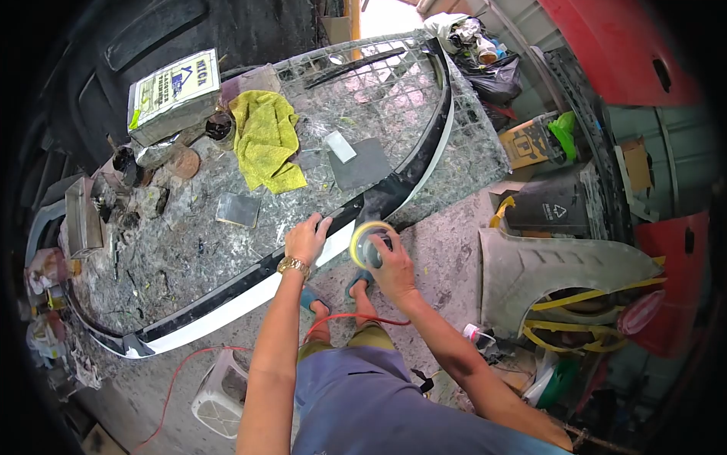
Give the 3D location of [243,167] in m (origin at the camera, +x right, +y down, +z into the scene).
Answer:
(-0.289, -0.145, 0.500)

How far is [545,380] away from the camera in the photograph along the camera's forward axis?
1.05 metres

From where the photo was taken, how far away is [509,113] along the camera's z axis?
1412mm

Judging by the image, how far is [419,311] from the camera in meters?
0.43

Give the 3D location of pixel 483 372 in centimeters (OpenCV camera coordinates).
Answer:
(21.3, 25.8, 31.8)

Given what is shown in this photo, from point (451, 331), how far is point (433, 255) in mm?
1178

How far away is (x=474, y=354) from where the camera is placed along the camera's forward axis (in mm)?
351

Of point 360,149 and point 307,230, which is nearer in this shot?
point 307,230

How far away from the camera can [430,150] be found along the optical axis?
1.886 ft

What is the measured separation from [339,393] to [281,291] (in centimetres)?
21.3

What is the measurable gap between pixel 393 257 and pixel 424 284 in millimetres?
1129

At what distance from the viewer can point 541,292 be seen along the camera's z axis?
116.4cm

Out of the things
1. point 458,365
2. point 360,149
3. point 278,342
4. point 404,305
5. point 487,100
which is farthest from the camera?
point 487,100

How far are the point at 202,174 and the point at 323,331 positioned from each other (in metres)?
0.82

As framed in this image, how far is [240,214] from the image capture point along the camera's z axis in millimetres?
520

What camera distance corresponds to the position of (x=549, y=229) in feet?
4.57

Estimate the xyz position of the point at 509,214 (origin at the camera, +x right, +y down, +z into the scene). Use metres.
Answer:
(1.190, -0.112, 1.643)

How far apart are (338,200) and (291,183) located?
0.401ft

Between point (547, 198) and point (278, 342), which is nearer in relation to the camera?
point (278, 342)

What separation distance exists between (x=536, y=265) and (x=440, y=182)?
1.12m

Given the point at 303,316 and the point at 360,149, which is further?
the point at 303,316

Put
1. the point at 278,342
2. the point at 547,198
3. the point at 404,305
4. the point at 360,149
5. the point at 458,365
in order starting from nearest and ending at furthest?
the point at 278,342 < the point at 458,365 < the point at 404,305 < the point at 360,149 < the point at 547,198

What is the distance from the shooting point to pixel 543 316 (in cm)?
136.9
